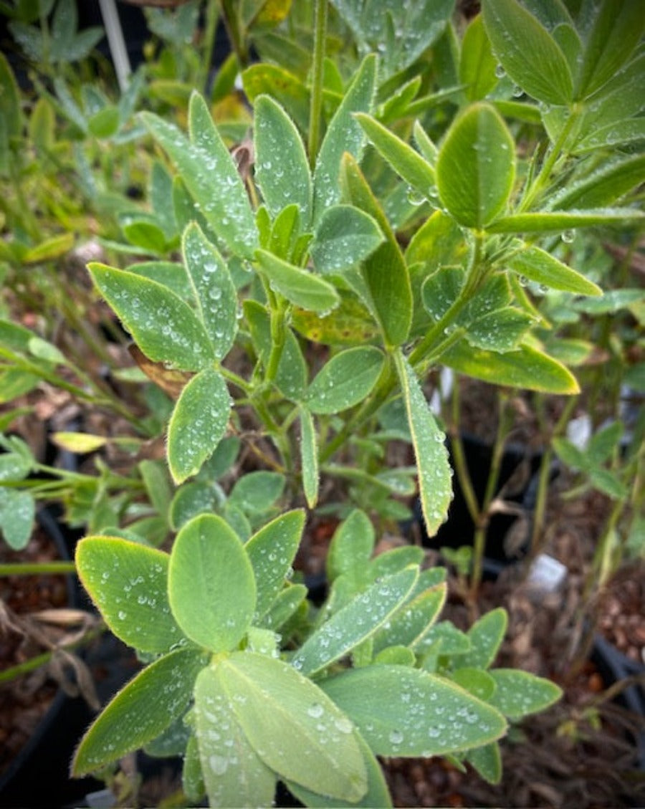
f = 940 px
The segment joining the green stem seen at (x=489, y=493) and the plant stem seen at (x=546, y=479) has a length of 3.2 cm.
The straight-line distance between the green leaf seen at (x=381, y=263) and the spot at pixel (x=155, y=334) is 5.1 cm.
In terms of distance to the camera, between the green leaf seen at (x=381, y=263) and the plant stem seen at (x=546, y=479) the larger belongs to the plant stem.
The camera depth at the spot at pixel (x=628, y=5) is 18.6 cm.
